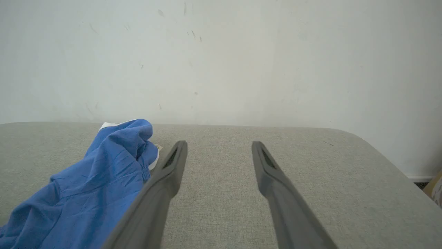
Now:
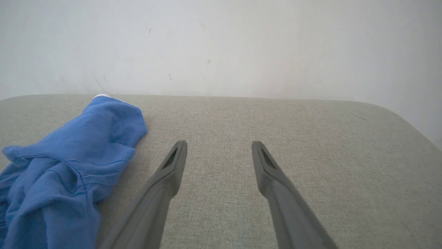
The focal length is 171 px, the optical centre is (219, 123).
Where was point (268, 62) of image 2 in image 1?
[248, 94]
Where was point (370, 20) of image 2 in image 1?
[332, 60]
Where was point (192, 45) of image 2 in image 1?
[180, 79]
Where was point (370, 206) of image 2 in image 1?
[331, 222]
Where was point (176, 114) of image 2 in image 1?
[164, 143]
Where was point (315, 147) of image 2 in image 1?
[286, 171]
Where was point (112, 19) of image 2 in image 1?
[108, 56]
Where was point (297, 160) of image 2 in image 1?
hidden
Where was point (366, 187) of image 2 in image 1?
[329, 205]
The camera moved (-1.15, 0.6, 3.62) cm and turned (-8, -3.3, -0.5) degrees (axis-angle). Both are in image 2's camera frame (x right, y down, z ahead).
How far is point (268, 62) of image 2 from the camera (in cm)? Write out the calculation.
Same point in image 1: (248, 94)
Lens distortion: small
Without the rotation = (248, 94) rotated by (8, 3.3, 0.5) degrees = (260, 68)
Shift in x = 260 - 268 = -8 px, too small to triangulate
Depth ≈ 45.0 cm
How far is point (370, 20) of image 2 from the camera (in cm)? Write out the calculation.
Same point in image 1: (332, 60)
Lens distortion: too large to triangulate
Depth ≈ 36.1 cm
